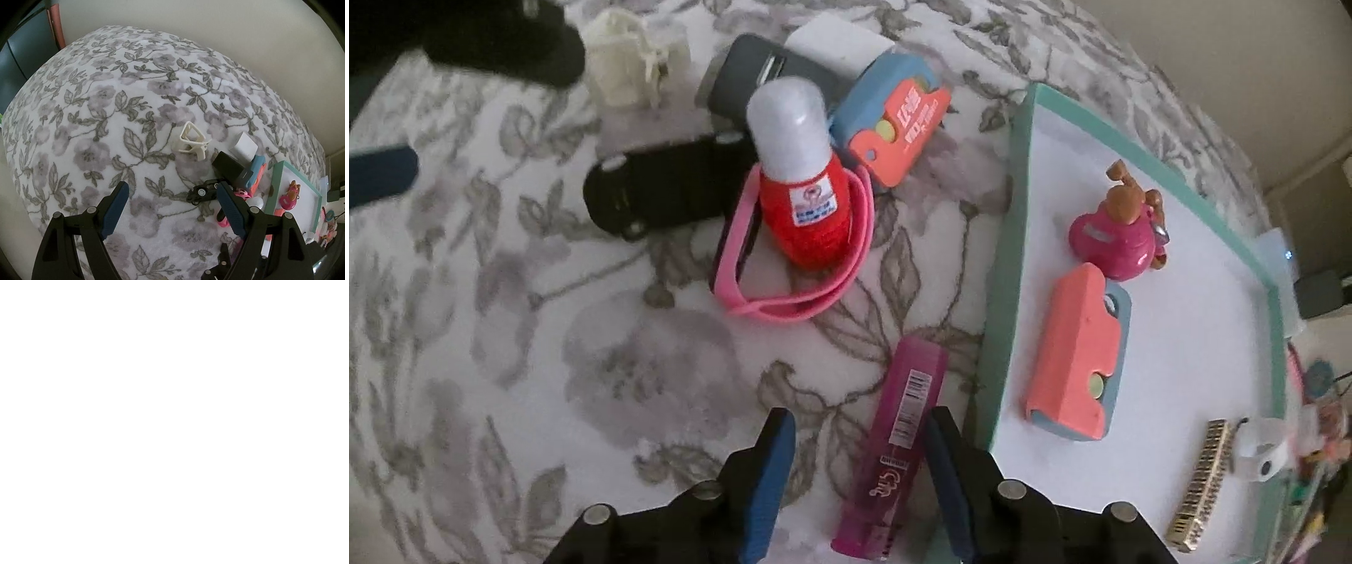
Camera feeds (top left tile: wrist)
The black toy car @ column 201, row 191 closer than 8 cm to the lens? No
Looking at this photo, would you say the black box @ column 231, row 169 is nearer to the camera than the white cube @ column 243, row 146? Yes
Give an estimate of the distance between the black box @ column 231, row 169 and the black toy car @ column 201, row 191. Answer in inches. 2.0 in
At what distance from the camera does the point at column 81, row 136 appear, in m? 0.198 m
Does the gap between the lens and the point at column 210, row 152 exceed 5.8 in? Yes
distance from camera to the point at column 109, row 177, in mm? 184 mm
